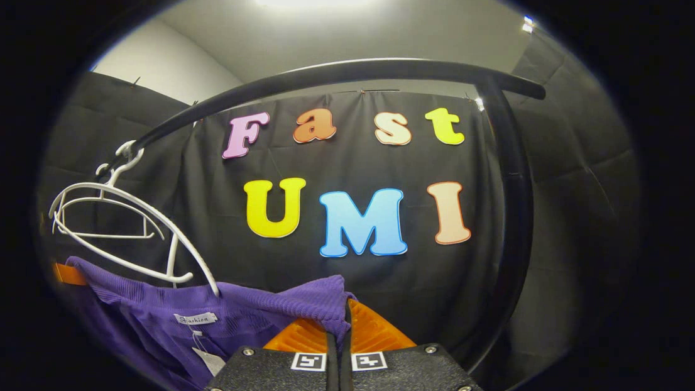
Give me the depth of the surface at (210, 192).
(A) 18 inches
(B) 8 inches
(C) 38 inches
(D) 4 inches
(C) 38 inches
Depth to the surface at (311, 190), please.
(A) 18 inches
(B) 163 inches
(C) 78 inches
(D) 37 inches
(D) 37 inches
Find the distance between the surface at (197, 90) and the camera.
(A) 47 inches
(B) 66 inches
(A) 47 inches
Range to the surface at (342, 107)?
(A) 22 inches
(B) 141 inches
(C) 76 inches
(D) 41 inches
(D) 41 inches
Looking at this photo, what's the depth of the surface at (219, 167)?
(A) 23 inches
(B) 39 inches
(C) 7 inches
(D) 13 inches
(B) 39 inches
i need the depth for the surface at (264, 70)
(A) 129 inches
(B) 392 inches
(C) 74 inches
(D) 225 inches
(C) 74 inches
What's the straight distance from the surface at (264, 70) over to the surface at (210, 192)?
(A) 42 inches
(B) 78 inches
(B) 78 inches
